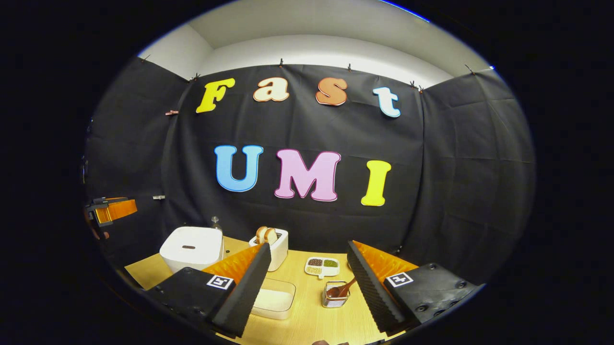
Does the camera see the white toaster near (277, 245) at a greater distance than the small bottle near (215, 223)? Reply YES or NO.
NO
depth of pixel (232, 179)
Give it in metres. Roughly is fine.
Around 0.88 metres.
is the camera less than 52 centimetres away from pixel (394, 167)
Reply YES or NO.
NO
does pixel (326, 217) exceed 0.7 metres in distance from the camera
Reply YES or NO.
YES
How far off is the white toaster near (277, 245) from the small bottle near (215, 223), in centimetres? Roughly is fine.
39 centimetres
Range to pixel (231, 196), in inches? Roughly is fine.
Pixel (231, 196) sits about 35 inches away.
